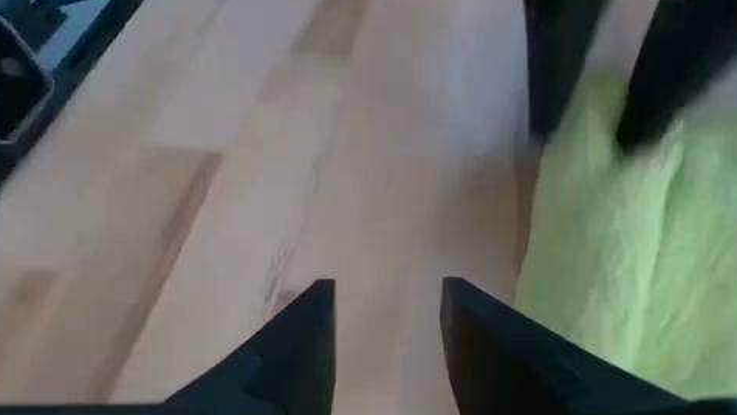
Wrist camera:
pixel <164, 291> z-depth = 0.179 metres
further back: pixel <432, 13> or pixel <246, 149> = pixel <432, 13>
distant one of pixel <81, 281>, pixel <254, 137> = pixel <254, 137>
pixel <198, 226> or pixel <521, 34> nearer camera = pixel <198, 226>
line length pixel <164, 291> to pixel <521, 34> = 0.205 metres
distance from pixel <246, 149> to pixel <432, 13> = 0.126 metres
